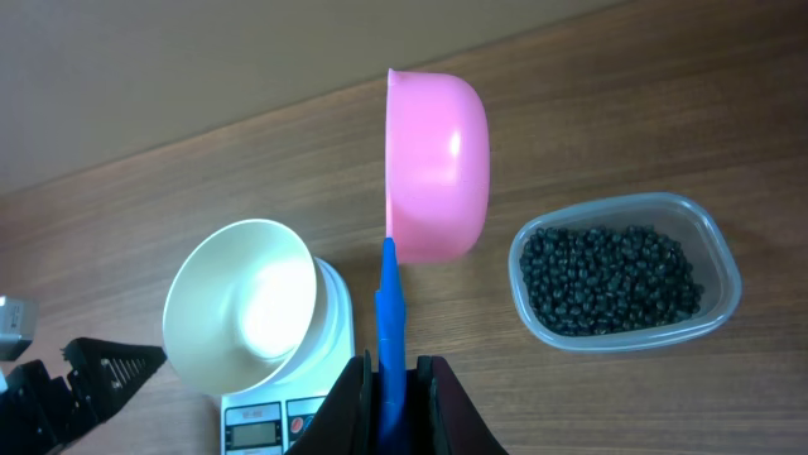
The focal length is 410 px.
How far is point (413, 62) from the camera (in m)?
0.565
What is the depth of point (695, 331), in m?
0.299
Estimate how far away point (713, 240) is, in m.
0.312
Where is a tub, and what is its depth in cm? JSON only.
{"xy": [621, 334], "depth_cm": 31.0}
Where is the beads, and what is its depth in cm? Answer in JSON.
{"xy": [610, 278], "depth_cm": 34.6}
